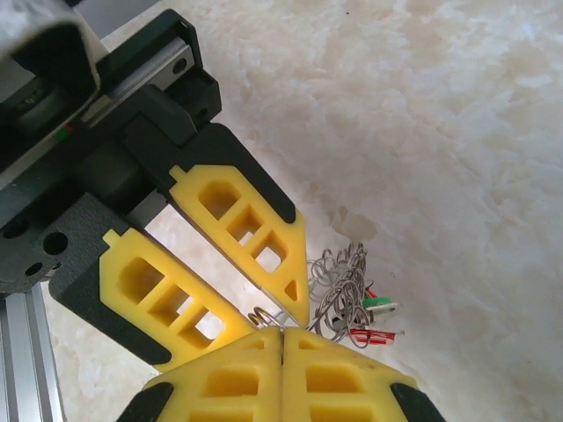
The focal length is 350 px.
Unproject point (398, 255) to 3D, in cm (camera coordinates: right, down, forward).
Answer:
(8.8, 3.1, 26.2)

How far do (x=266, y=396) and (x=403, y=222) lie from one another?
0.773 feet

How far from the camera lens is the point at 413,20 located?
14.71 inches

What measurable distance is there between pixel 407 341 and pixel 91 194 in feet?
0.71

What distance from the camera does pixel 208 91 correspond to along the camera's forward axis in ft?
0.43

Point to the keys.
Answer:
[369, 318]

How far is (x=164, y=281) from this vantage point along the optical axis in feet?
0.33

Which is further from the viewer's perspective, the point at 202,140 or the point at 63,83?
the point at 202,140

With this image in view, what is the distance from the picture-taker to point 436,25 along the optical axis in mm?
360

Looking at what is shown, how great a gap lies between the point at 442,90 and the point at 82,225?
1.072 feet

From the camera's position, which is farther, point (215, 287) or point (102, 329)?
point (215, 287)

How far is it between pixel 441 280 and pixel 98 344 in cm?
28.5

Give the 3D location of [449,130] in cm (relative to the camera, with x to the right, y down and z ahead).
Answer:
(14.5, -7.3, 29.9)

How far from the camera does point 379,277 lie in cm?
25.8

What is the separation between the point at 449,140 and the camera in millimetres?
294

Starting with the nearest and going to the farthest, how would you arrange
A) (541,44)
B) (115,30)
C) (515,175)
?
(515,175), (541,44), (115,30)

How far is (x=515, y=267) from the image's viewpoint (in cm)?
23.6

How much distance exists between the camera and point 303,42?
1.334ft
